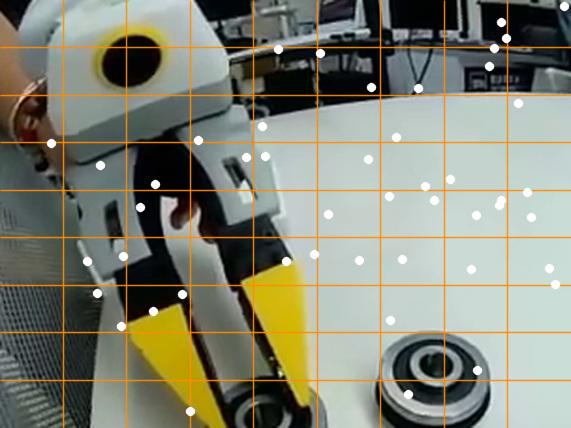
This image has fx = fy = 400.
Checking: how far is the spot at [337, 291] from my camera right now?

205 mm.

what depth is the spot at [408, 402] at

117 mm.

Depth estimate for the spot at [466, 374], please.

122 mm.

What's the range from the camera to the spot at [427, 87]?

2085 mm.

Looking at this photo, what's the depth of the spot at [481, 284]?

193 mm.

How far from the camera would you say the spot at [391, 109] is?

566 mm.

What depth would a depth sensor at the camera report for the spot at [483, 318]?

171 mm.

